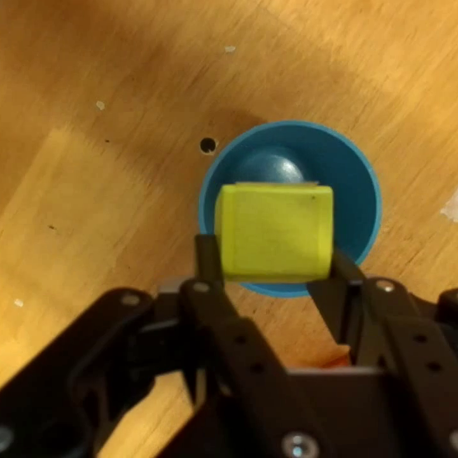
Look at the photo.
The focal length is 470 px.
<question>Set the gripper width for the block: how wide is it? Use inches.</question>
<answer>1.5 inches</answer>
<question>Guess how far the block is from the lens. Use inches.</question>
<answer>5.9 inches</answer>
